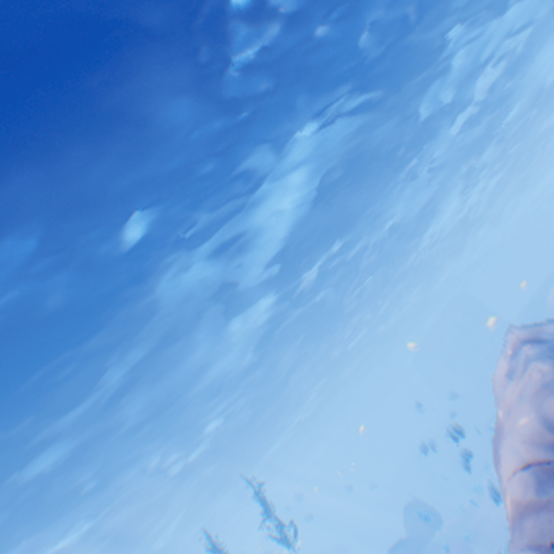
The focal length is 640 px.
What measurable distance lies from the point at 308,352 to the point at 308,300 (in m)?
7.72

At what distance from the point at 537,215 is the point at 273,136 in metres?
64.3

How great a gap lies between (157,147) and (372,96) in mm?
7445

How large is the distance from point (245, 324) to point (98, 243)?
36.7ft

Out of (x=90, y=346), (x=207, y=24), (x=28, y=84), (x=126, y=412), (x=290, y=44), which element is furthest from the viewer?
(x=126, y=412)

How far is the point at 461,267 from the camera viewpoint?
5530 cm

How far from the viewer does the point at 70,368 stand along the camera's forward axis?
1724 cm

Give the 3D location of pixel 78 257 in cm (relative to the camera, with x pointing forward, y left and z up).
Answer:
(1366, 393, 55)

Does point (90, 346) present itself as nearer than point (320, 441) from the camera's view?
Yes

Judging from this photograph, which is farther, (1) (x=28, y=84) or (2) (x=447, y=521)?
(2) (x=447, y=521)

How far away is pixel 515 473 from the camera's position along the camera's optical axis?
292 inches

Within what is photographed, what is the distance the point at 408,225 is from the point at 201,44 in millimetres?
21669

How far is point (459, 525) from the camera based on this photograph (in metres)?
33.9

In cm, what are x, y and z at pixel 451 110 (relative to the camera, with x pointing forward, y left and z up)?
(2314, -675, 640)

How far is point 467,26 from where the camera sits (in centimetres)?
1835

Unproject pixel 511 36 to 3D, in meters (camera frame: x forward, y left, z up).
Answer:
(21.78, -8.82, 8.97)

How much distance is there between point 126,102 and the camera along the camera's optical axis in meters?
10.9

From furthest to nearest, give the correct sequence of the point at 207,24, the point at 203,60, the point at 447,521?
the point at 447,521 > the point at 203,60 > the point at 207,24

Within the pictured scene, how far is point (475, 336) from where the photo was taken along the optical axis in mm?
49886

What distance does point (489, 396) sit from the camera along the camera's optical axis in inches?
1885

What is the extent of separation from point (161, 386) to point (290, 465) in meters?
43.0

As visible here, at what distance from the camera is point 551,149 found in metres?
46.5

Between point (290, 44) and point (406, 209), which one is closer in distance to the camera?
point (290, 44)
